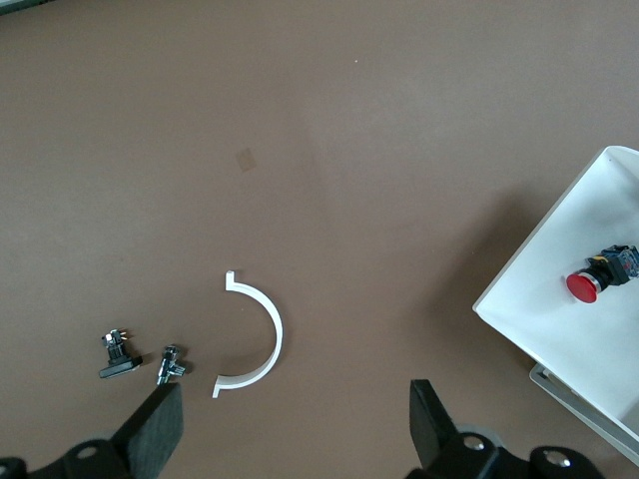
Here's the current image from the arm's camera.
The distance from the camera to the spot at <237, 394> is 60.8 centimetres.
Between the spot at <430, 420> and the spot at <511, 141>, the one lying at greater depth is the spot at <511, 141>.
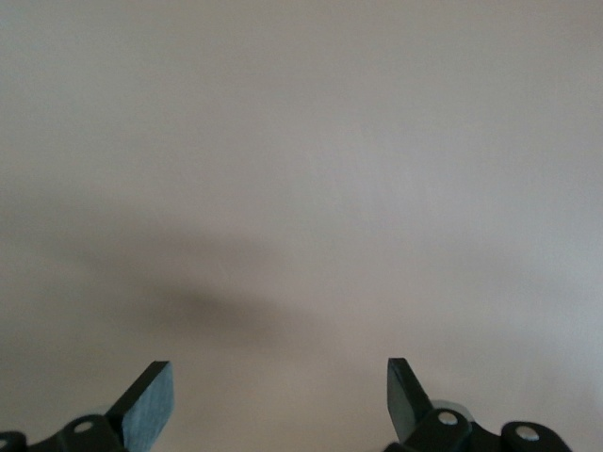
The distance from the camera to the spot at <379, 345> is 32.8 centimetres.
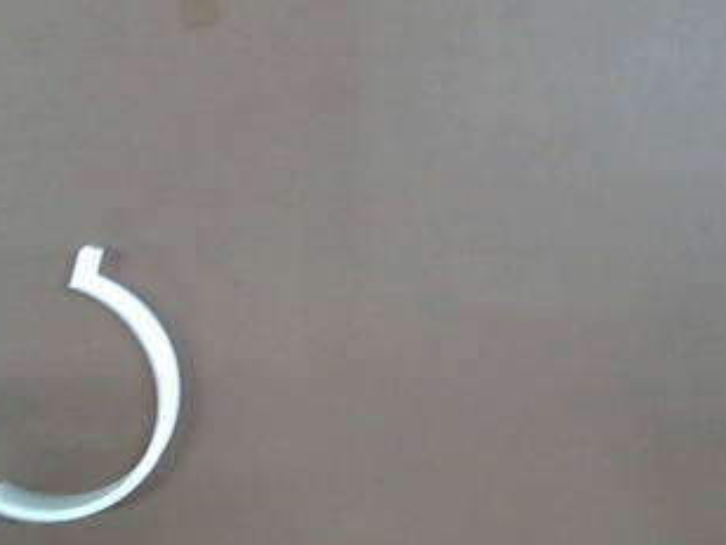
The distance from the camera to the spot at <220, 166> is 57.6 centimetres.
